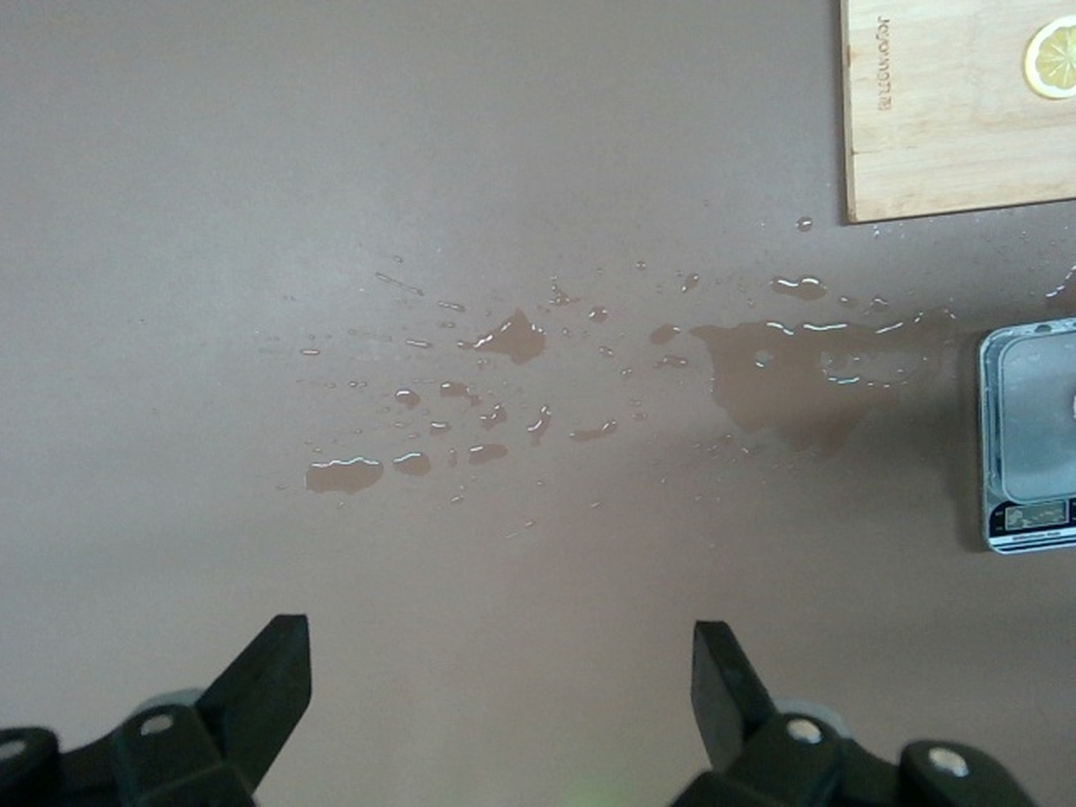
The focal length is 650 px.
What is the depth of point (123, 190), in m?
0.557
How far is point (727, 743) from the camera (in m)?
0.124
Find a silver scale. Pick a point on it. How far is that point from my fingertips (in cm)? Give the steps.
Where the fingertips would meet: at (502, 657), depth ≈ 16.4 cm
Silver scale: at (1026, 360), depth ≈ 52.9 cm
Ahead = object depth - fingertip depth = 52.9 - 16.4 = 36.5 cm
Right of the fingertips ≈ 40.6 cm
Down from the fingertips ≈ -10.3 cm
Straight-line distance = √(ahead² + right² + down²) = √(36.5² + 40.6² + (-10.3)²) = 55.6 cm
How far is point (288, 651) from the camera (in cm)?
13.7
